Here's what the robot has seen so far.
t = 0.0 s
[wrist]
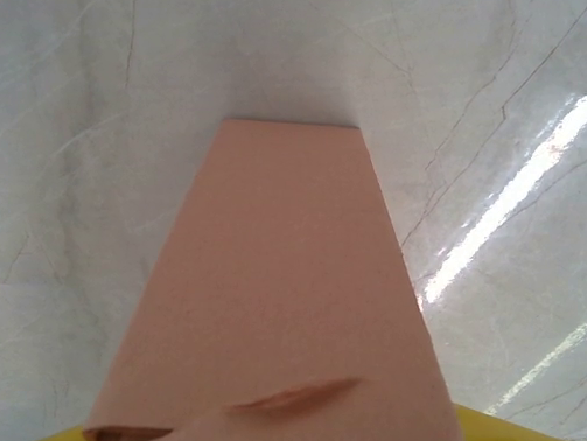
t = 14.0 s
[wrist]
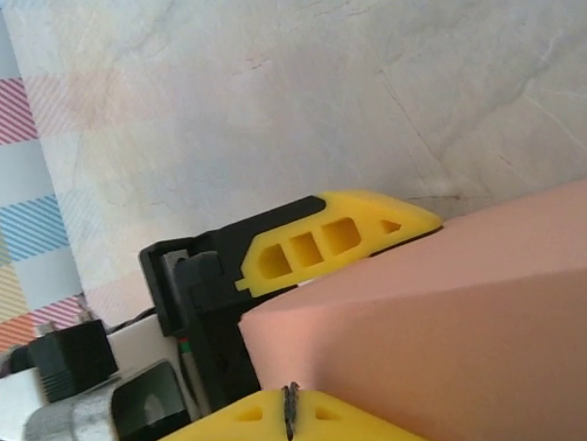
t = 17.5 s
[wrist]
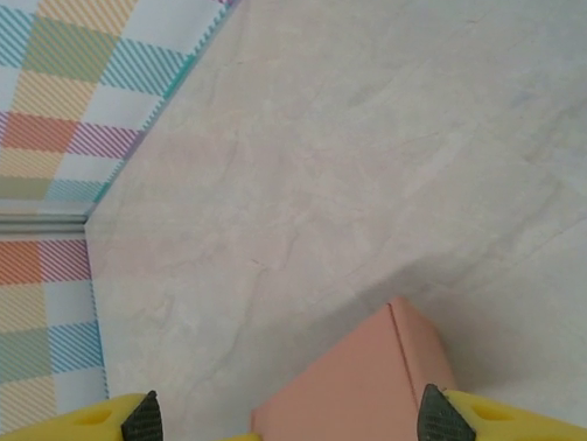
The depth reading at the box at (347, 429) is 24.7 centimetres.
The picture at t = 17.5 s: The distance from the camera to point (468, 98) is 28.8 centimetres.
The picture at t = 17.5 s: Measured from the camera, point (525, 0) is 26.4 centimetres away.
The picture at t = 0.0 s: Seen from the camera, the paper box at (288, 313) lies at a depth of 6.8 centimetres.
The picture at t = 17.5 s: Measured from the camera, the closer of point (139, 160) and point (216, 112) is point (216, 112).
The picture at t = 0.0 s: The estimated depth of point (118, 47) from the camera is 12.6 centimetres.
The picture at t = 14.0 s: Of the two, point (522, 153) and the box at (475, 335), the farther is point (522, 153).
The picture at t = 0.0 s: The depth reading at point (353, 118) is 13.2 centimetres.
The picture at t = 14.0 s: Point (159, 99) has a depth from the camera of 33.2 centimetres.
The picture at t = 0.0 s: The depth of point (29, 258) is 16.4 centimetres.
